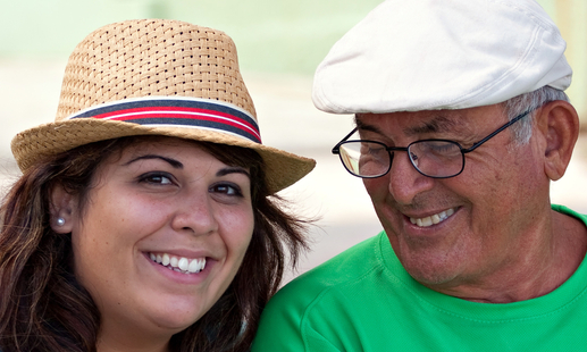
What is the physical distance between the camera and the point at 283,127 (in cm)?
1146

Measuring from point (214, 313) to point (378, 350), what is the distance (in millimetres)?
402

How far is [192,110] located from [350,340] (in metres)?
0.49

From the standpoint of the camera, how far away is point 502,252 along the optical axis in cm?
225

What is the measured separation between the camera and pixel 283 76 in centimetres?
1473

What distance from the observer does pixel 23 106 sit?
13.3m

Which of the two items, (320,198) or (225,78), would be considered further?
(320,198)

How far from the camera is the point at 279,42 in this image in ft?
48.3

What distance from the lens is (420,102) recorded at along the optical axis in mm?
2097

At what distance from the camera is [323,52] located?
13.9m

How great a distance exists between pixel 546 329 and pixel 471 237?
0.20 metres

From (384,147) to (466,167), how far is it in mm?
151

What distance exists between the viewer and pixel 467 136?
217 centimetres

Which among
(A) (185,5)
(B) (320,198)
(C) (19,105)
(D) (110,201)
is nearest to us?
(D) (110,201)

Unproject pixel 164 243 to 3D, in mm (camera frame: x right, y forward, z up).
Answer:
(-221, 2158, -115)

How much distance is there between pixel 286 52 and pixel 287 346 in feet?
40.9

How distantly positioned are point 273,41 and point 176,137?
12.7m

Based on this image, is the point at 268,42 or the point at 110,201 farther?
the point at 268,42

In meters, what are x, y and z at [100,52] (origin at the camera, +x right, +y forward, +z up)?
(-0.34, 2.23, 0.22)

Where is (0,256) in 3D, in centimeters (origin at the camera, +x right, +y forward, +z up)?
(-52, 223, -14)

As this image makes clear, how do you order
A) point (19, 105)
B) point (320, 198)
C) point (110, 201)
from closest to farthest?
1. point (110, 201)
2. point (320, 198)
3. point (19, 105)

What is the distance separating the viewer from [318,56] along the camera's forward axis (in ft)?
45.7

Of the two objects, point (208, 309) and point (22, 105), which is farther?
point (22, 105)
